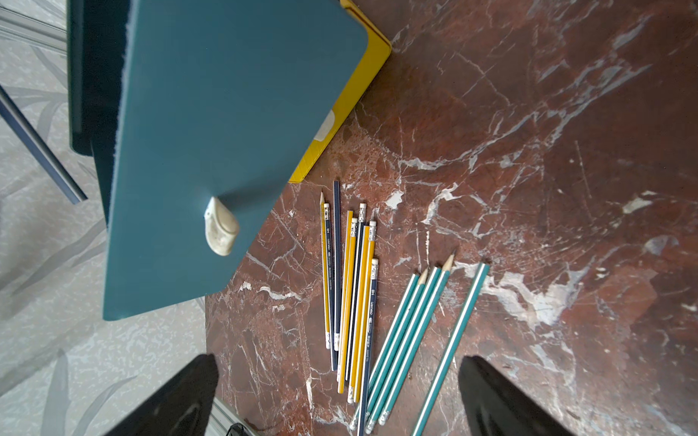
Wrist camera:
Measured from the camera, the surface at (314, 44) is 84 mm away.
The camera is separated from the surface at (55, 241) by 477 mm.
The Euclidean distance from the surface at (346, 418) to the surface at (400, 122) measures 315 mm.
